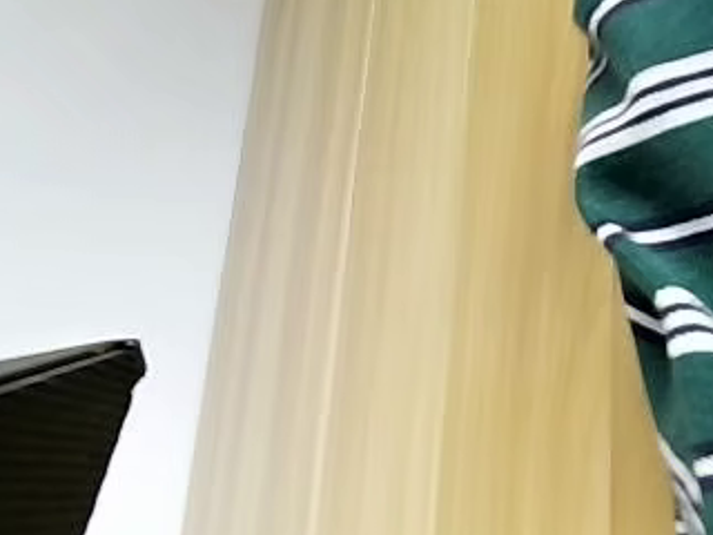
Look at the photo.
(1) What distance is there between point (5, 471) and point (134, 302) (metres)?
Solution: roughly 0.62 metres
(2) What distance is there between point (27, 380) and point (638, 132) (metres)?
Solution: roughly 0.10 metres
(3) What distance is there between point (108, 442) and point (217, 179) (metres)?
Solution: roughly 0.65 metres
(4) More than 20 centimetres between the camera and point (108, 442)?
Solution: no
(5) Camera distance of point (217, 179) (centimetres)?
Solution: roughly 72 centimetres
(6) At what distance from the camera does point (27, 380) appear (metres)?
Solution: roughly 0.08 metres
